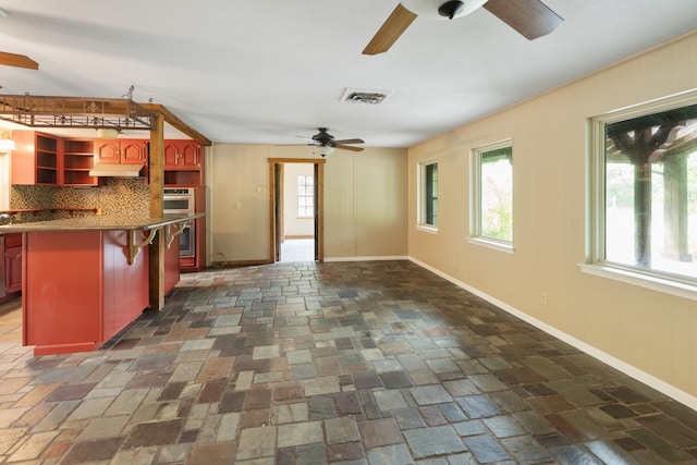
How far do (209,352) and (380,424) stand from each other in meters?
1.58

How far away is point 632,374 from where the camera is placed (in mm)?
2434

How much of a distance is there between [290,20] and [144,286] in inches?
119

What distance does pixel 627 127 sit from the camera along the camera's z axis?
8.64ft

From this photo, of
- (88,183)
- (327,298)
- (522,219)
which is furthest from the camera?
(88,183)

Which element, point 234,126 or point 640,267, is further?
point 234,126

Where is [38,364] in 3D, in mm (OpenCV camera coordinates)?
(-2306, 981, 2570)

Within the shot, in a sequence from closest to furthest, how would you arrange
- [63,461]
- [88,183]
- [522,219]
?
[63,461], [522,219], [88,183]

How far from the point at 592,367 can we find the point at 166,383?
120 inches

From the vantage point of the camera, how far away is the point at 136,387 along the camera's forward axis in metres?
2.26

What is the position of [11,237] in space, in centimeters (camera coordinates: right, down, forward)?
(-402, 6, 412)

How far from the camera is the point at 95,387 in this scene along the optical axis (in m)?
2.26

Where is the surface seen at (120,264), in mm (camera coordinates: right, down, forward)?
(-2047, 283, 3098)

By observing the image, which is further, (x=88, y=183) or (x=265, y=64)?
(x=88, y=183)

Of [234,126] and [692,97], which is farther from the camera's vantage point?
[234,126]

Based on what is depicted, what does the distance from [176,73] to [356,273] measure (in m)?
3.82

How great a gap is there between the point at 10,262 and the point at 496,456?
17.6 feet

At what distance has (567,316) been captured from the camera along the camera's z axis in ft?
9.91

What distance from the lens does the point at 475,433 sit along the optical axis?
182cm

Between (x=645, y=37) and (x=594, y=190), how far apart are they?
3.66 ft

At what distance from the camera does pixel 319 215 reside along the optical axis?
680cm

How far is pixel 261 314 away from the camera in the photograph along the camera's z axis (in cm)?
375

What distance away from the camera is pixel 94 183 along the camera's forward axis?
5707mm
